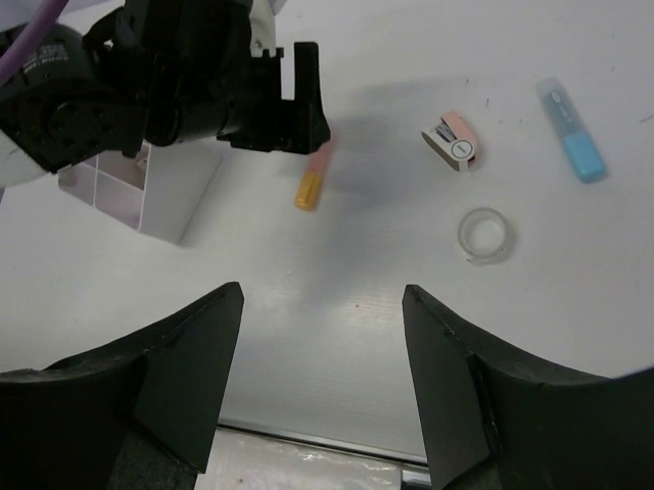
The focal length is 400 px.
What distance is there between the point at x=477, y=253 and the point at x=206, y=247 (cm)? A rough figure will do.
That's roughly 34 centimeters.

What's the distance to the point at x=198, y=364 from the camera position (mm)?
Around 104 millimeters.

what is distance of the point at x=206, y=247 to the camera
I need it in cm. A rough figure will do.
The point at x=206, y=247 sits about 53 centimeters away.

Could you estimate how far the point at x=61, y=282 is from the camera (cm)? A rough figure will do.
The camera is 61 centimeters from the point at x=61, y=282.

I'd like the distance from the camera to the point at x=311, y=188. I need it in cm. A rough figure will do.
Approximately 48 centimeters.

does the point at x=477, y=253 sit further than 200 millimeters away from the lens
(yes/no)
yes

